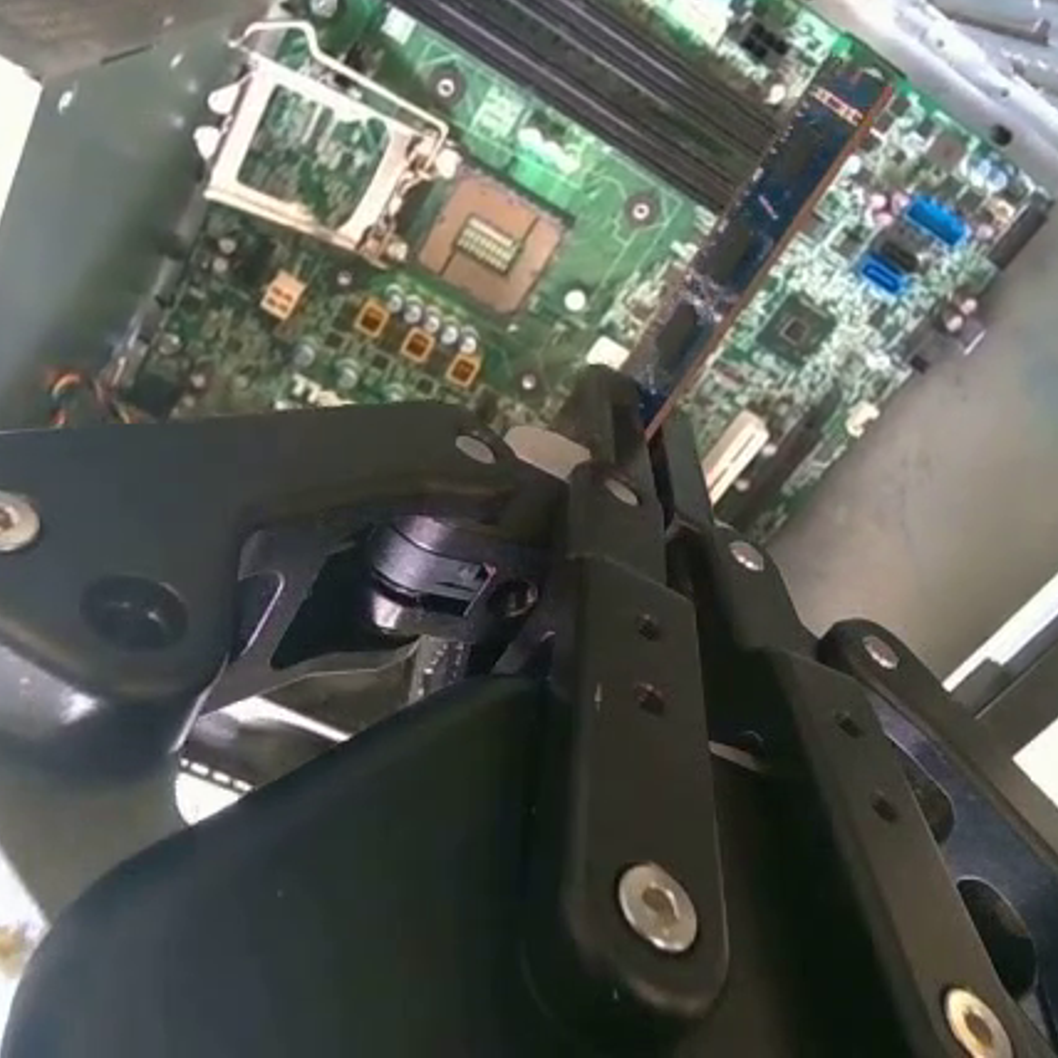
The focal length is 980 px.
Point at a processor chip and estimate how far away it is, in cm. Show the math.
Pixel: (491, 241)
Endpoints: (442, 213), (541, 274)
Apparent size = √((541 − 442)² + (274 − 213)²) = 116 px
True size ≈ 3.9 cm
Depth = focal length × true size ÷ apparent size = 980 × 3.9 ÷ 116 = 32.9 cm
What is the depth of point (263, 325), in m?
0.352
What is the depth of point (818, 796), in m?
0.079
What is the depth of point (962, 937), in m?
0.070
